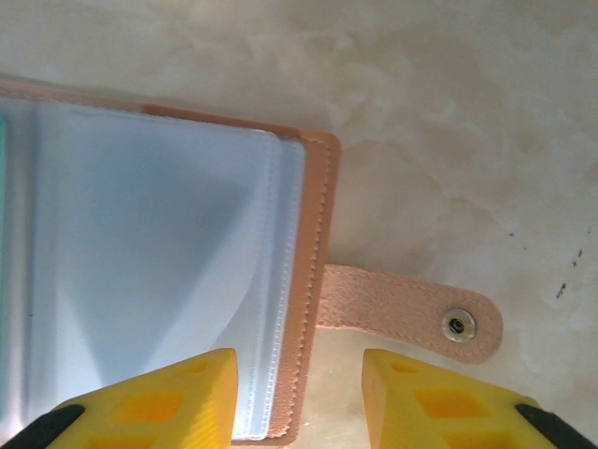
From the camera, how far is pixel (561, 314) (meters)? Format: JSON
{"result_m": 0.143}

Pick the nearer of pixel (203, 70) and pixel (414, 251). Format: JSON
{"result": "pixel (203, 70)"}

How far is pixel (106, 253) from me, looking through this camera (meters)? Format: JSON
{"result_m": 0.100}

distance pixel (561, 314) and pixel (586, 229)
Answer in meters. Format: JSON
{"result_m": 0.034}

